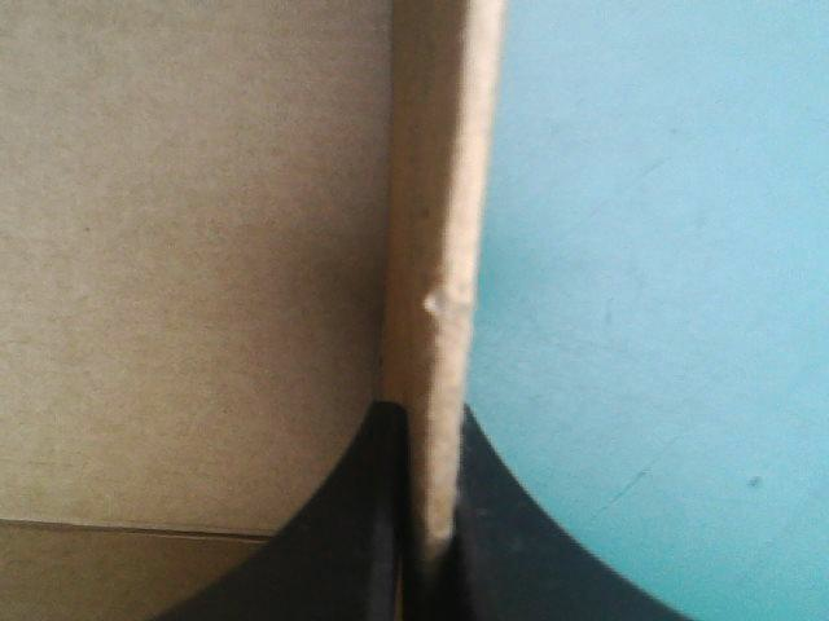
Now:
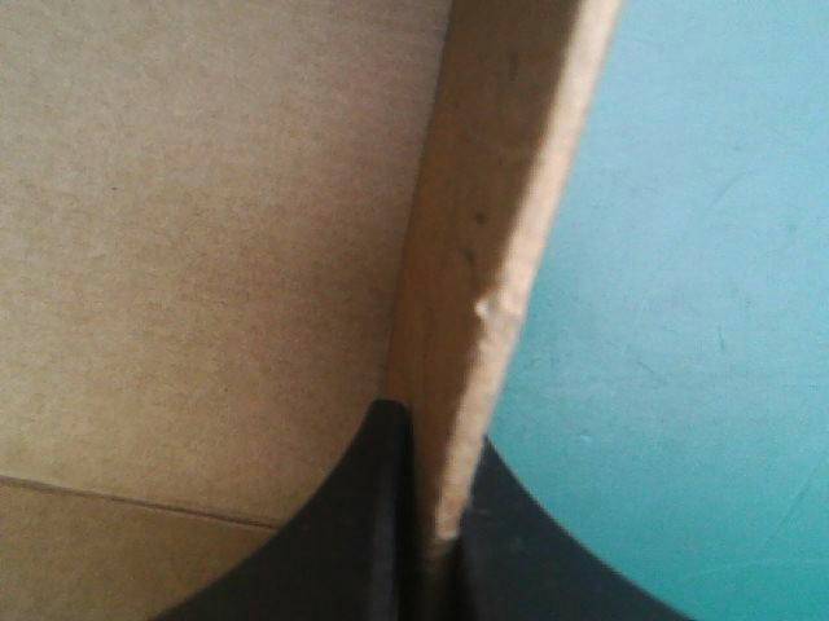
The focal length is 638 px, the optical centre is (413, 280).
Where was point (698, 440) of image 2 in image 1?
[546, 393]
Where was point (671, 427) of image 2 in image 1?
[524, 376]
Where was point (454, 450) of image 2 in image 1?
moved
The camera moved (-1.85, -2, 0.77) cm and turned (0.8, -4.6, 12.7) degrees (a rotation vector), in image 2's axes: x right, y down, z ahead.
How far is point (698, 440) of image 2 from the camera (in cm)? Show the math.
In image 1: (546, 393)
Lens distortion: small
Corrected for the turn = (546, 393) rotated by (-0.8, 4.6, -12.7) degrees = (624, 366)
Shift in x = 624 - 698 = -74 px
Pixels from centre = 624 - 413 = 211 px
Depth = (focal length * move right - pixels from centre * move ahead) / shift = (638 * (-1.85) - 211 * 0.77) / (-74) = (-1180.3 - 162.47) / (-74) = -1342.77 / (-74) = 18.1 cm
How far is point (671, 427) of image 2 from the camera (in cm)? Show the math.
In image 1: (524, 376)
Lens distortion: small
Corrected for the turn = (524, 376) rotated by (-0.8, 4.6, -12.7) degrees = (597, 354)
Shift in x = 597 - 671 = -74 px
Pixels from centre = 597 - 413 = 184 px
Depth = (focal length * move right - pixels from centre * move ahead) / shift = (638 * (-1.85) - 184 * 0.77) / (-74) = (-1180.3 - 141.68) / (-74) = -1321.98 / (-74) = 17.9 cm
